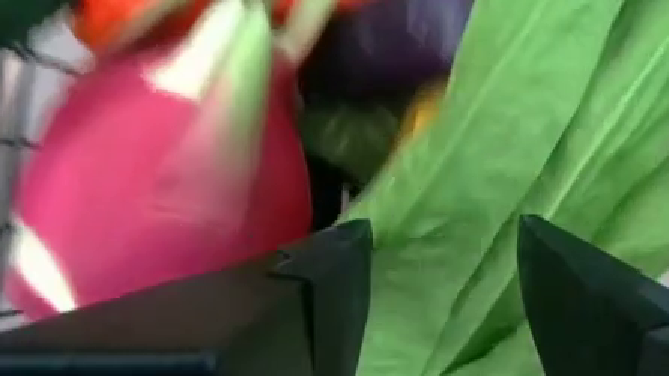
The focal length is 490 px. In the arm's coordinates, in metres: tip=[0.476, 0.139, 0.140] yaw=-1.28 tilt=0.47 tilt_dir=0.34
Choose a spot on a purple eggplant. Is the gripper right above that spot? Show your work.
Purple eggplant: pixel (397, 36)
Where the gripper would land: (433, 237)
Offset right in the picture ≈ -0.011 m
Offset up in the picture ≈ 0.070 m
Picture right, in the arm's axes = (cos(yaw), sin(yaw)) = (cos(-1.28), sin(-1.28)) = (0.287, -0.958)
Picture up, in the arm's axes = (-sin(yaw), cos(yaw)) = (0.958, 0.287)
Move = offset right × picture right + offset up × picture up = -0.011 × (0.287, -0.958) + 0.070 × (0.958, 0.287) = (0.064, 0.031) m
New position = tip + move = (0.476, 0.139) + (0.064, 0.031) = (0.540, 0.170) m
Distance to move = √(0.064² + 0.031²) = 0.071 m
Lined up (within 0.02 m)? 0.071 ≥ 0.02, so no
